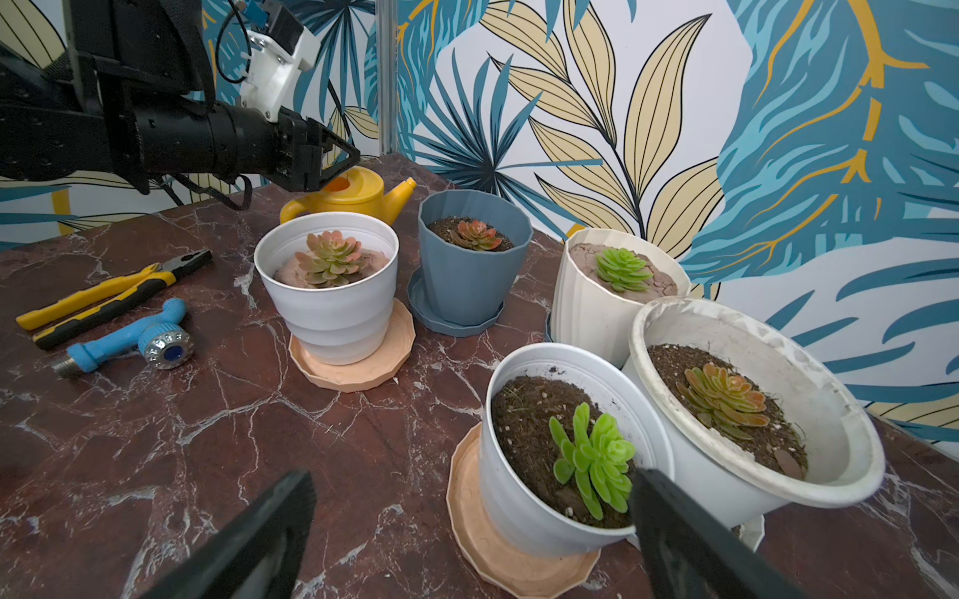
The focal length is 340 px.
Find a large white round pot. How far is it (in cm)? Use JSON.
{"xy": [724, 479], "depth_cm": 22.0}
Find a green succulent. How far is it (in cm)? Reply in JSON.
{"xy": [594, 458], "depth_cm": 21.7}
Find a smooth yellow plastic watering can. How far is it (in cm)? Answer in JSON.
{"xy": [354, 192], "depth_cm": 40.4}
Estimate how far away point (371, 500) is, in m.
0.284
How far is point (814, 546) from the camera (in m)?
0.311
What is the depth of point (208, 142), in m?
0.277
